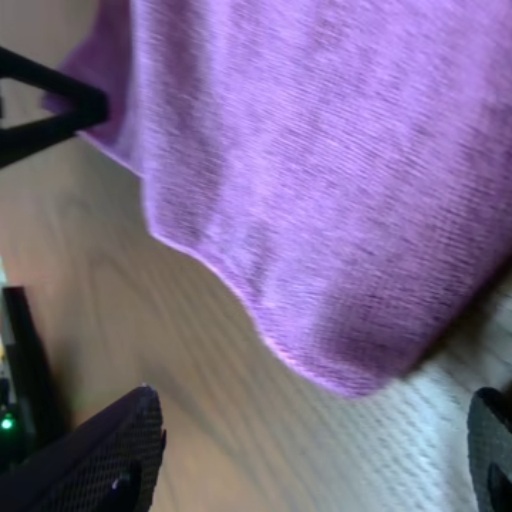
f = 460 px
Q1. in the cam frame, jaws up or down toward the purple cloth located at column 350, row 137
A1. up

Q2. What lateral offset separates the purple cloth located at column 350, row 137 from the gripper's fingertips? No need to be exact.
A2. right by 0.01 metres

Q3. How far should I advance the hand so its fingertips are level with the purple cloth located at column 350, row 137? No need to be exact.
A3. 0.05 metres

